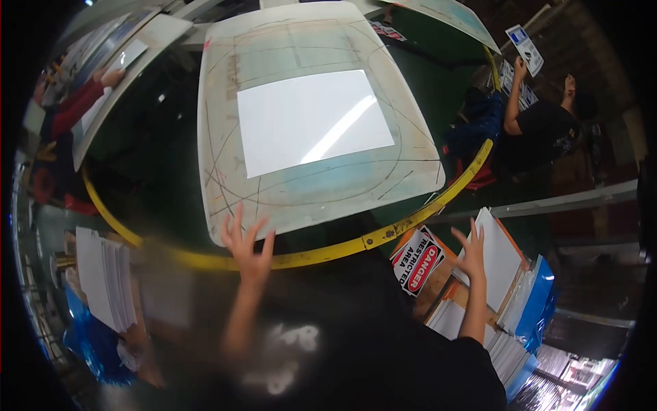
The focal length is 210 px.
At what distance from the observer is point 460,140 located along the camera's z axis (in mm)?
942

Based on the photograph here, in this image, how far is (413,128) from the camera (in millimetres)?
496

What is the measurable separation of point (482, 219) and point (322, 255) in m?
0.541

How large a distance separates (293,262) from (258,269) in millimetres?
257

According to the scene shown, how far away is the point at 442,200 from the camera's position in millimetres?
652

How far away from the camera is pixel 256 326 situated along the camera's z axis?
0.303m

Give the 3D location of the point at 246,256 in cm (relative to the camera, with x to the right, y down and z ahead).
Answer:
(-14.0, 7.7, 31.5)

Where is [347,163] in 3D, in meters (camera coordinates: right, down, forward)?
(0.034, -0.101, 0.461)

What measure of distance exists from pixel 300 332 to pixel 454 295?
1.841 ft

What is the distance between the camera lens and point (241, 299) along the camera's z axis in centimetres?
31.4

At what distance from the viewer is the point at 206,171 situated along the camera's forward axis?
426 mm

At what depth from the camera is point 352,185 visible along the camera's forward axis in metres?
0.464

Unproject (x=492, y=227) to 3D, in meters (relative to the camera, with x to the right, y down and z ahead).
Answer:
(0.550, 0.062, 0.570)

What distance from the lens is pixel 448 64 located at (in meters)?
1.125

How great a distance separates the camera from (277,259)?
0.568 meters
